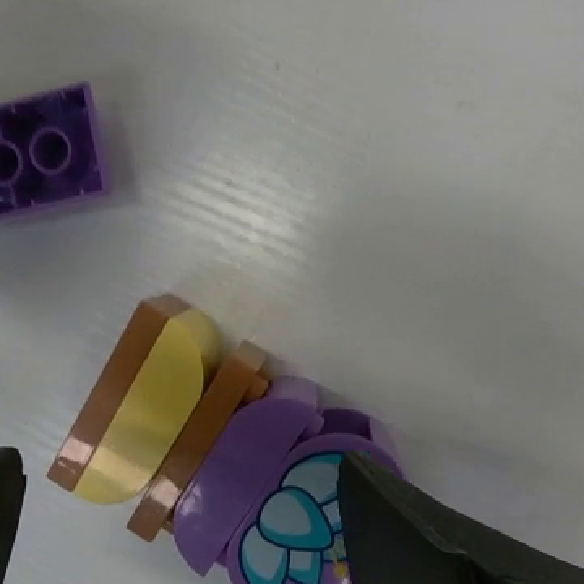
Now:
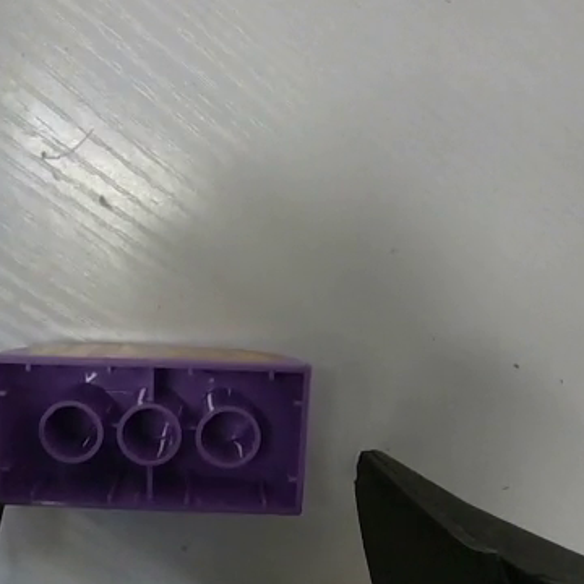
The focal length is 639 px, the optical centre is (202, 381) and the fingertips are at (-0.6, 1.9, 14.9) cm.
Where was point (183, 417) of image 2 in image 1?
[22, 146]
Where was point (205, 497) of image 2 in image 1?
[44, 196]
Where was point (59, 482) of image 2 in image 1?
out of view
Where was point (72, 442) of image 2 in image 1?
out of view
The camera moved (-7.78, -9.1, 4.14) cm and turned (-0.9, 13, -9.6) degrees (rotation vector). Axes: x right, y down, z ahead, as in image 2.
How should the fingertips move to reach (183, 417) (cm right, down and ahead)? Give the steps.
In image 1: (22, 146)
Lens distortion: small
With the camera's turn undone = (22, 146) rotated by (0.9, -13, 9.6) degrees = (-100, 71)
Parallax in y = 71 − 417 = -346 px
Pixels from centre = 71 − 381 = -310 px
Depth = (focal length × move down − pixels from centre × move ahead) / parallax = (639 × (-9.1) − (-310) × 4.14) / (-346) = (-5814.9 − (-1283.4)) / (-346) = -4531.5 / (-346) = 13.1 cm
Right of the camera = (x − centre x) × depth / focal length = (183 − 202) × 13.1 / 639 = -0.4 cm
Down from the camera = (y − centre y) × depth / focal length = (417 − 381) × 13.1 / 639 = 0.7 cm
Offset = (right, down, depth) − fingertips = (-0.4, 0.7, 13.1) − (-0.6, 1.9, 14.9) = (0.2, -1.2, -1.8) cm
Between the fingers? no
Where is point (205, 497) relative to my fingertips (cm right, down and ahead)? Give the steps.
In image 1: (44, 196)
Lens distortion: small
With the camera's turn undone = (44, 196) rotated by (0.9, -13, 9.6) degrees = (-84, 131)
Parallax in y = 131 − 497 = -366 px
Pixels from centre = 131 − 381 = -250 px
Depth = (focal length × move down − pixels from centre × move ahead) / parallax = (639 × (-9.1) − (-250) × 4.14) / (-366) = (-5814.9 − (-1035)) / (-366) = -4779.9 / (-366) = 13.1 cm
Right of the camera = (x − centre x) × depth / focal length = (205 − 202) × 13.1 / 639 = 0.1 cm
Down from the camera = (y − centre y) × depth / focal length = (497 − 381) × 13.1 / 639 = 2.4 cm
Offset = (right, down, depth) − fingertips = (0.1, 2.4, 13.1) − (-0.6, 1.9, 14.9) = (0.7, 0.5, -1.8) cm
Between the fingers? maybe
